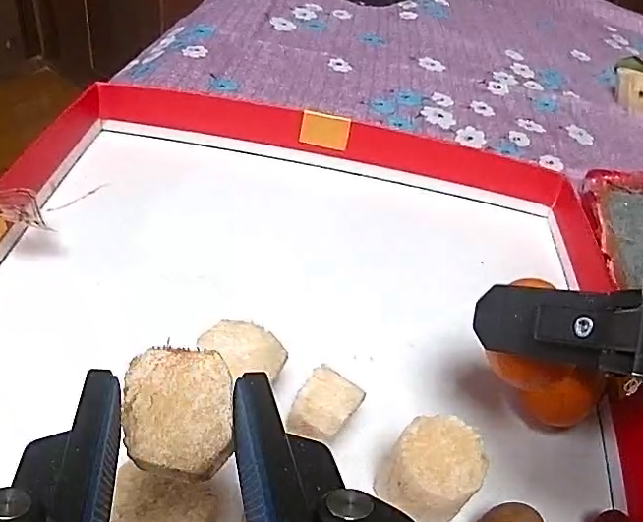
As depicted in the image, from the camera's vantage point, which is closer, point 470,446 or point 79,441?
point 79,441

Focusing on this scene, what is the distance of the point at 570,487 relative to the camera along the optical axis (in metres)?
0.196

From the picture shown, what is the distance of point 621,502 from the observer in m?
0.191

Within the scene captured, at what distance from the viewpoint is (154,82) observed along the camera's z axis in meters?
0.369

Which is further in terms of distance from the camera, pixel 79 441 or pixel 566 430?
pixel 566 430

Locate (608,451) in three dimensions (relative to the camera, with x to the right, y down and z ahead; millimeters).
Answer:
(115, 72, 209)

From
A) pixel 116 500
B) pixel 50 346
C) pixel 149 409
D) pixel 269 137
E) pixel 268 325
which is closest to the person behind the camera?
pixel 149 409

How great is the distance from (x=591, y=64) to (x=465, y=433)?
0.490m

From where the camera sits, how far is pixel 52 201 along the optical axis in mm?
256

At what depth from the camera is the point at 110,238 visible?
24.5cm

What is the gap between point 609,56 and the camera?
570 millimetres

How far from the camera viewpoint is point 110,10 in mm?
1432

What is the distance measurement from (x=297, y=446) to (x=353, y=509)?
0.020m

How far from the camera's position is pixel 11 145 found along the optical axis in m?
0.785

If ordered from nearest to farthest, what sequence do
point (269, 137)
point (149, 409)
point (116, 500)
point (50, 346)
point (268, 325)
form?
point (149, 409)
point (116, 500)
point (50, 346)
point (268, 325)
point (269, 137)

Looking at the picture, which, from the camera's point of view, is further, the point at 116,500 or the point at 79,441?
the point at 116,500

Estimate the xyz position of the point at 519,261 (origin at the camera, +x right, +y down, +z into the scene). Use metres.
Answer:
(0.099, 0.001, 0.289)

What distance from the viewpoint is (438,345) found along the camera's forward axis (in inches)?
9.30

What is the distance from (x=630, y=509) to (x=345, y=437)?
112 millimetres

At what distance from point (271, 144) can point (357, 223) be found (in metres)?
0.068

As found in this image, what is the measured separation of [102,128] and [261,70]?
0.147 metres

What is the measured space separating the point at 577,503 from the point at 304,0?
1.633 feet

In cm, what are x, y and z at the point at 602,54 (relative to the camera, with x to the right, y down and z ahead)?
(30.8, -20.8, 56.9)
